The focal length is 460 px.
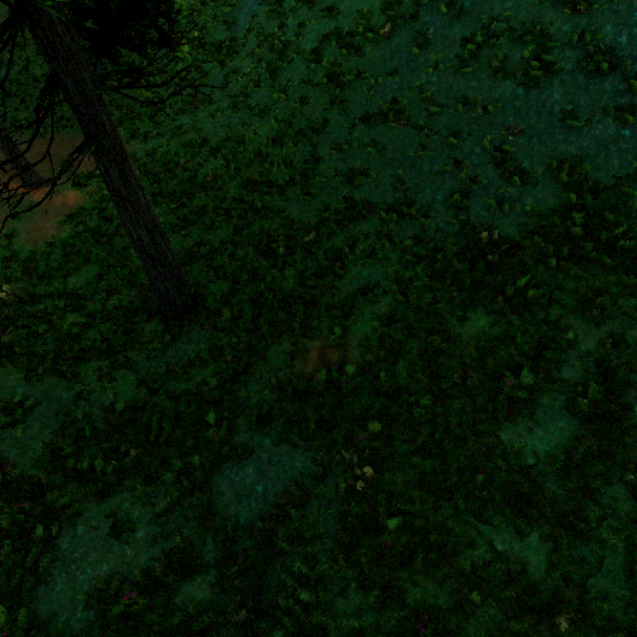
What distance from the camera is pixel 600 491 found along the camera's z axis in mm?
6650

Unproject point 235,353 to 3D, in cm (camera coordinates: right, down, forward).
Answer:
(-199, 85, 1078)

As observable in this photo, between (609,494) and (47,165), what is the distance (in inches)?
940

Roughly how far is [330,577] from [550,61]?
11.9m

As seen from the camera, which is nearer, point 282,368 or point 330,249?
point 282,368

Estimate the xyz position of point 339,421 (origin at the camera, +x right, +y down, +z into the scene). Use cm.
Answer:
(36, 187, 817)

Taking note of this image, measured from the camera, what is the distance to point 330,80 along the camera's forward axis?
50.0ft

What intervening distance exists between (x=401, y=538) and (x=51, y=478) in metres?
6.11

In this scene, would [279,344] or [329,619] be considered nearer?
[329,619]

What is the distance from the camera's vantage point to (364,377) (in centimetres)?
888

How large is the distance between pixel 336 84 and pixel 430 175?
18.0 ft

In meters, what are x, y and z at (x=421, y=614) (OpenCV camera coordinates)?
(1.29, 3.73, 5.67)

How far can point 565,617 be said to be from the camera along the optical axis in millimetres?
5673

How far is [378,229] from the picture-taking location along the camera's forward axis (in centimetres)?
1209

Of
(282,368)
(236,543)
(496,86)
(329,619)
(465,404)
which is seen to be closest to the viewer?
(329,619)

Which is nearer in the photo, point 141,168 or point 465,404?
point 465,404

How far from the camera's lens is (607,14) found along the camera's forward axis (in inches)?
411

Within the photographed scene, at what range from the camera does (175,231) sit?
49.4ft

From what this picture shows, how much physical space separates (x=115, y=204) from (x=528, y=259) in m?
8.91

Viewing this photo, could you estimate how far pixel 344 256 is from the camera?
12.0m

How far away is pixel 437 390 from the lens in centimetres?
822

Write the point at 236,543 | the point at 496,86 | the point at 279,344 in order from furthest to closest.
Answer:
the point at 496,86, the point at 279,344, the point at 236,543

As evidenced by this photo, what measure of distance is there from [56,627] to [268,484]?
11.4 feet
